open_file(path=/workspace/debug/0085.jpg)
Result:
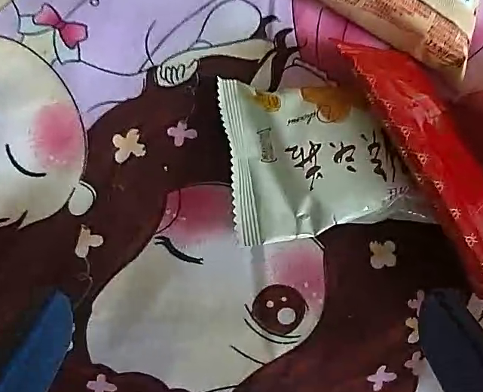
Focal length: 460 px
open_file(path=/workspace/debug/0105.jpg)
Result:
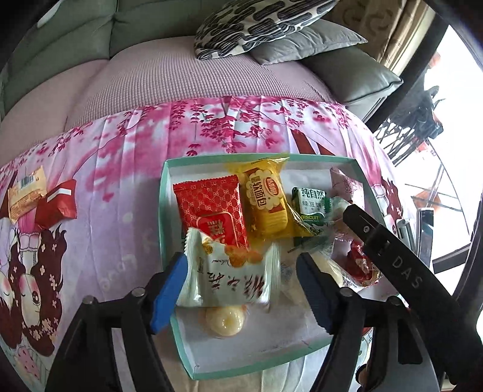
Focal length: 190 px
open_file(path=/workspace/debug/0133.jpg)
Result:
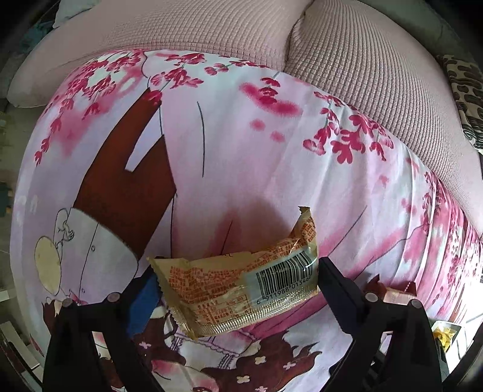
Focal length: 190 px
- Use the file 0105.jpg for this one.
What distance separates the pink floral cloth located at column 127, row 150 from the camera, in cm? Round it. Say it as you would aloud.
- twenty-three centimetres
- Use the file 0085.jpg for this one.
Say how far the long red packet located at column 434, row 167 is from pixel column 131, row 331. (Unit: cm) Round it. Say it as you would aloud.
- thirteen centimetres
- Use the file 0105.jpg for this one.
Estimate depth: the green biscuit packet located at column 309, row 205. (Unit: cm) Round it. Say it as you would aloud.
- twenty-one centimetres
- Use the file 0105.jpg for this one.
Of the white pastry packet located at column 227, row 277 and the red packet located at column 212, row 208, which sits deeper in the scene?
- the red packet
